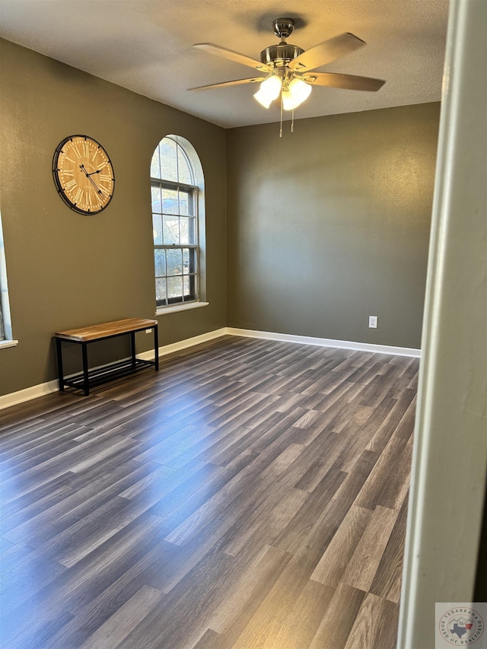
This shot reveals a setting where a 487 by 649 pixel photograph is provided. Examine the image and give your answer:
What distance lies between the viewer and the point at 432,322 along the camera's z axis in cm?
40

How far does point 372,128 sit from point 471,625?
529 centimetres

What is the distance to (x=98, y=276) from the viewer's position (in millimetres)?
4184

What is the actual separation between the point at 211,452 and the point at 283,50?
8.63 feet

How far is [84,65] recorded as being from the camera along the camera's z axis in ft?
12.0

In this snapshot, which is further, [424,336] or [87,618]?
[87,618]

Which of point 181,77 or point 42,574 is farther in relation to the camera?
point 181,77

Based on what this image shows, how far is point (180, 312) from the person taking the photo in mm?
5301

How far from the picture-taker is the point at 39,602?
1.59 m

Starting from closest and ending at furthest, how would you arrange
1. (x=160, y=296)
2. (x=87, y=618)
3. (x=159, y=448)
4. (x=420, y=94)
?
(x=87, y=618) < (x=159, y=448) < (x=420, y=94) < (x=160, y=296)

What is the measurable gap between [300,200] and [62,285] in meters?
3.08

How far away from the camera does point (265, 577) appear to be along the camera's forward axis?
1.72 meters

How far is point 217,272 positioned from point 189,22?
3.32m

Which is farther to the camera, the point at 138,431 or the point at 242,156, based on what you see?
the point at 242,156

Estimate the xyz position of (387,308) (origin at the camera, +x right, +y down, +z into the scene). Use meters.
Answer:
(1.70, -0.19, 5.16)

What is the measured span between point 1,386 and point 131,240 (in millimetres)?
1881

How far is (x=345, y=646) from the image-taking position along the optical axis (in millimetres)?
1421

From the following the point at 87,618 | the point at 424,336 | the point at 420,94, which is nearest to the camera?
the point at 424,336

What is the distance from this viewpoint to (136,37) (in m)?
3.13

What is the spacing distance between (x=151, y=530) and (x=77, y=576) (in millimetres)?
362

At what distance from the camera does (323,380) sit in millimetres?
4180

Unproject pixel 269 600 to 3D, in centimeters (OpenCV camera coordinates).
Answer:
(10, 101, 160)

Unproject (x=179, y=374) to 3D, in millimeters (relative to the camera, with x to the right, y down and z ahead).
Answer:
(-633, 495, 4320)
